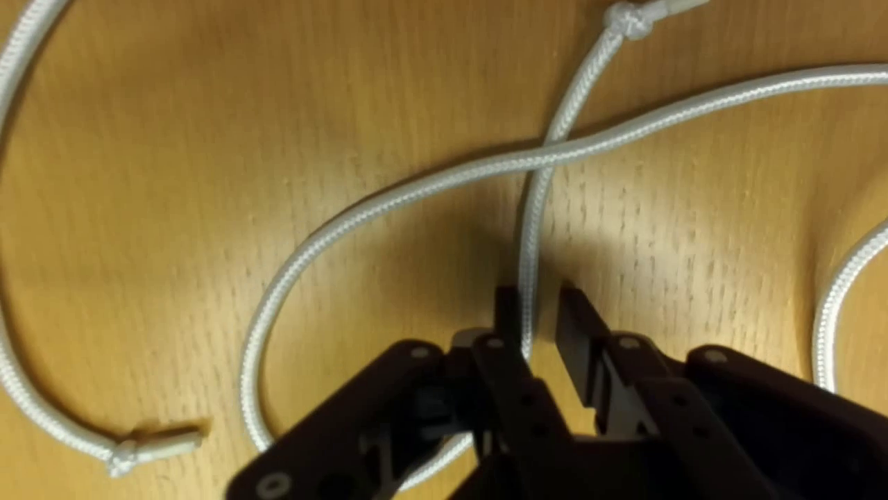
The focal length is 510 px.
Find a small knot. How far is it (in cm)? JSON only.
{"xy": [121, 462], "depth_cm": 17.2}
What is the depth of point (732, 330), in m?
0.177
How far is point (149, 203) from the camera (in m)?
0.158
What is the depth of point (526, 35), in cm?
14.8
